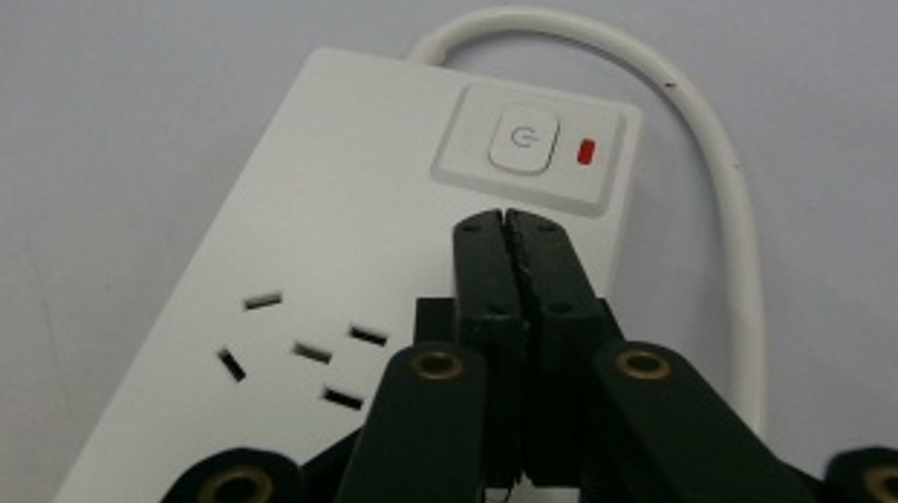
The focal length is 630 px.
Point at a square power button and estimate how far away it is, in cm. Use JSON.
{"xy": [524, 143], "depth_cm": 13.8}
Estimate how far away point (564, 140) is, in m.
0.138
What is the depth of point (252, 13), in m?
0.206
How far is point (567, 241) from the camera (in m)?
0.093
